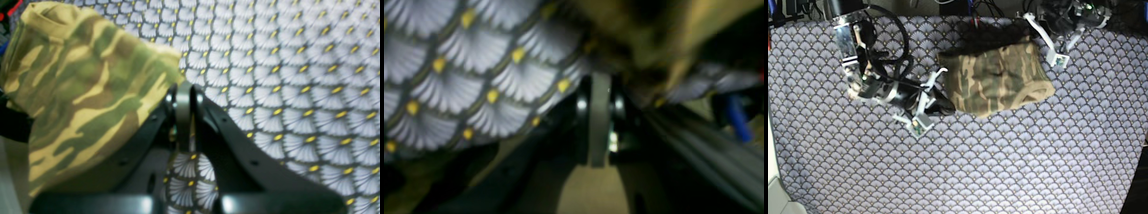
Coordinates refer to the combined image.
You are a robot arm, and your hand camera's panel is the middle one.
camera-to-surface at <439, 124> distance ... 5 inches.
the surface at <419, 117> distance from lens ... 5 inches.
depth to the surface at <651, 66> ... 4 inches.
distance the surface at <536, 55> to the surface at <392, 71> ... 3 inches.
the surface at <392, 71> depth value ... 4 inches.
camera depth of the surface at <646, 82> ... 5 inches.
camera range to the surface at <609, 38> ... 4 inches.
the surface at <536, 55> distance from lens ... 5 inches.
